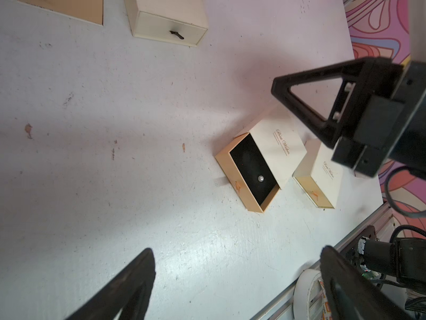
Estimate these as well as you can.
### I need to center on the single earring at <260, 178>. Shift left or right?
right

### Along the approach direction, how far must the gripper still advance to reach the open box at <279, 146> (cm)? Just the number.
17.5

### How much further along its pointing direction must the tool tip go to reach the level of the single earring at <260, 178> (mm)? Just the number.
142

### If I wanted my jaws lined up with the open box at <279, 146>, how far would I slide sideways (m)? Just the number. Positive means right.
+0.063

